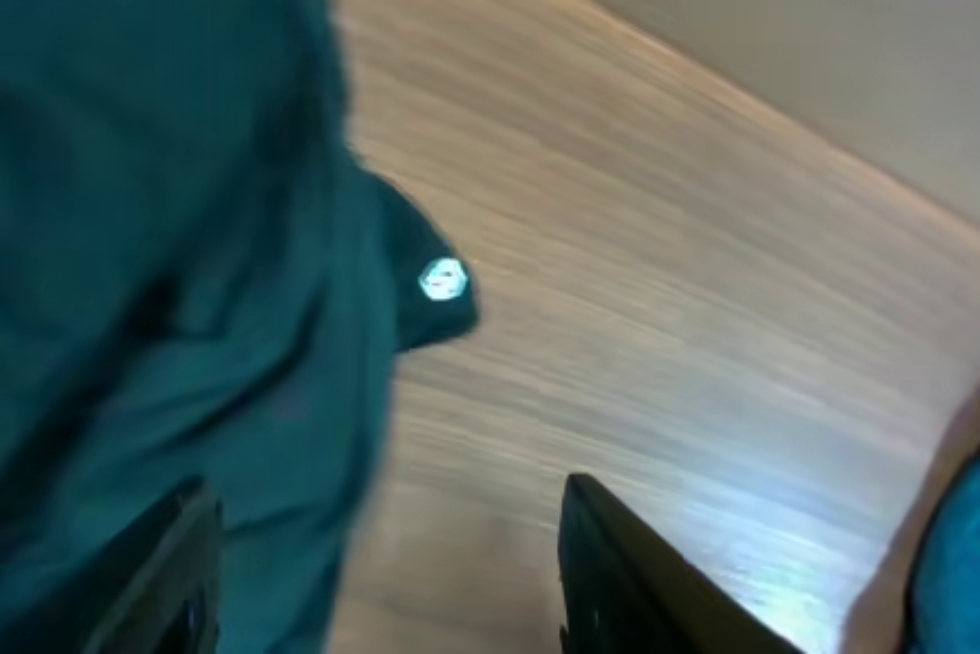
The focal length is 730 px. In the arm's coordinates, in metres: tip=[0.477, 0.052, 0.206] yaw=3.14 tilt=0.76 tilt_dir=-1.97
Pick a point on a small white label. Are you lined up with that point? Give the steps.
Small white label: pixel (443, 279)
Spot straight below the gripper: (225, 454)
Gap right in the picture: about 0.096 m
Gap up in the picture: about 0.072 m
Picture right, in the arm's axes = (cos(yaw), sin(yaw)) = (cos(3.14), sin(3.14)) = (-1.000, 0.002)
Picture up, in the arm's axes = (-sin(yaw), cos(yaw)) = (-0.002, -1.000)
Move = gap right * picture right + gap up * picture up = 0.096 * (-1.000, 0.002) + 0.072 * (-0.002, -1.000) = (-0.096, -0.072) m
New position = tip + move = (0.477, 0.052) + (-0.096, -0.072) = (0.381, -0.020) m
Length of the move = sqrt((-0.096)^2 + (-0.072)^2) = 0.120 m
Lined up (within 0.02 m)? 0.120 >= 0.02, so no
